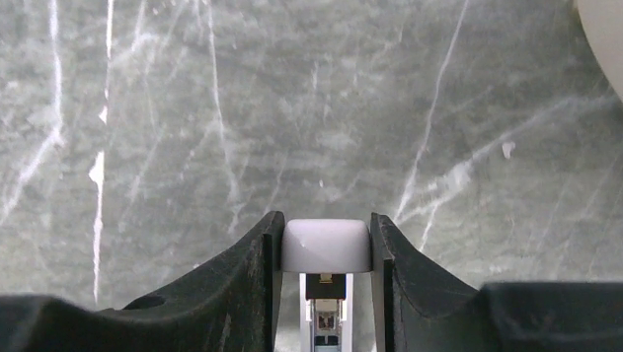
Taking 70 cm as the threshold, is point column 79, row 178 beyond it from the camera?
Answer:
No
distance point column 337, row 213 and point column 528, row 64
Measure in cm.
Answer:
14.7 cm
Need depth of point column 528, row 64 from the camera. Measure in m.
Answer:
0.246 m
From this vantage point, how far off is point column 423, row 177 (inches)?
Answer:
10.2 in
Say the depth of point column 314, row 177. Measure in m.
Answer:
0.270 m
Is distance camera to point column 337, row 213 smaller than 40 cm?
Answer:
Yes
